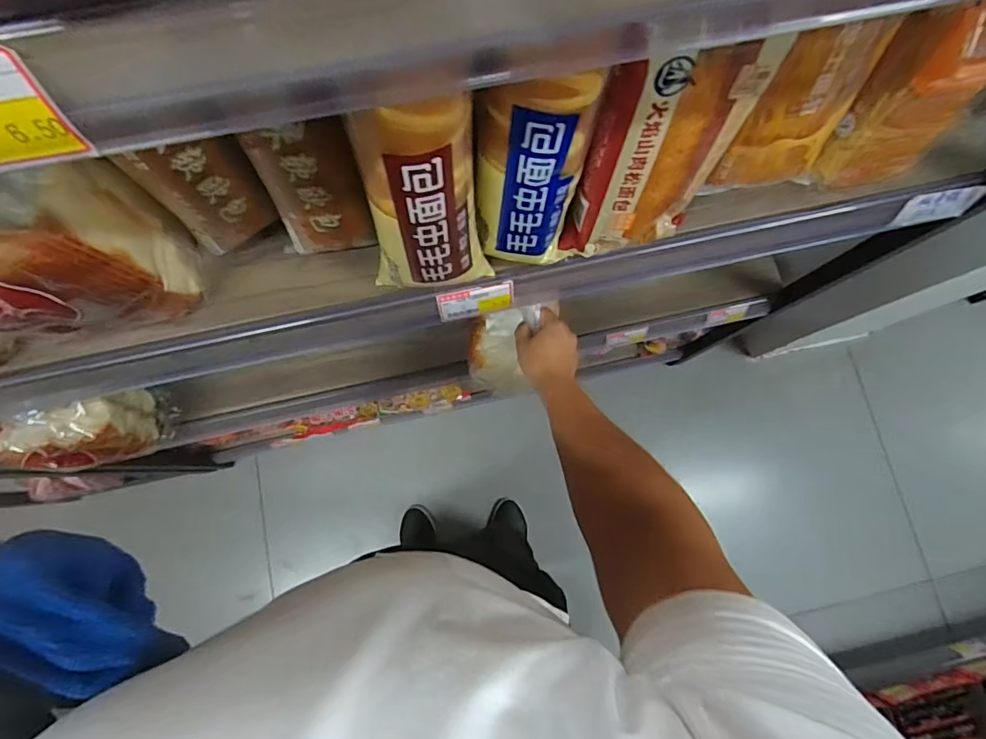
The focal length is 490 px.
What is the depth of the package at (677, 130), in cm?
36.5
